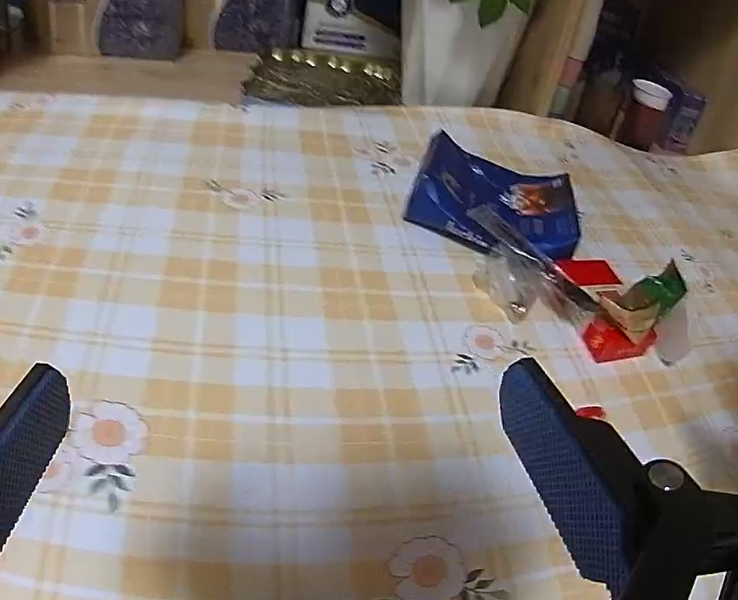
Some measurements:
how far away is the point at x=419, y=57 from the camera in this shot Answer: 61.5 centimeters
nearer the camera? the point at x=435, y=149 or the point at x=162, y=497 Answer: The point at x=162, y=497
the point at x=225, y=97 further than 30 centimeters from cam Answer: Yes
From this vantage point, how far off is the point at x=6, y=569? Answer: 17.7 centimeters
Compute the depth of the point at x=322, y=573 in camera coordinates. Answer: 22.5 centimeters
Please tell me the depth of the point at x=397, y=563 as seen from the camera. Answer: 23.7 centimeters
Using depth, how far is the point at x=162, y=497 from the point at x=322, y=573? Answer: 8.3 centimeters
